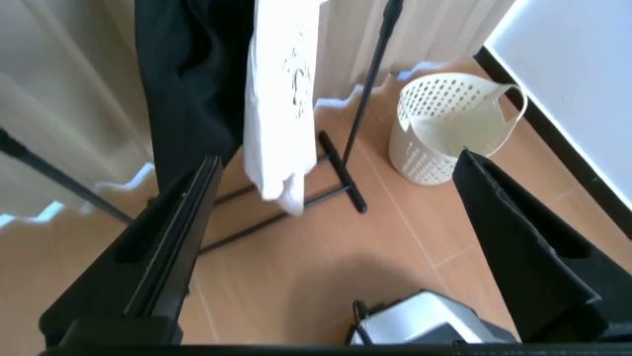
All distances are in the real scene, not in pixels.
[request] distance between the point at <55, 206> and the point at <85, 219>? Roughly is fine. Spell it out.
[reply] fourteen centimetres
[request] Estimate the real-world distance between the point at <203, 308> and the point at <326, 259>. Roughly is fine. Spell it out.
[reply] forty-seven centimetres
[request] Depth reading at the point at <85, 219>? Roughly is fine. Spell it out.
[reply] one hundred twenty-two centimetres
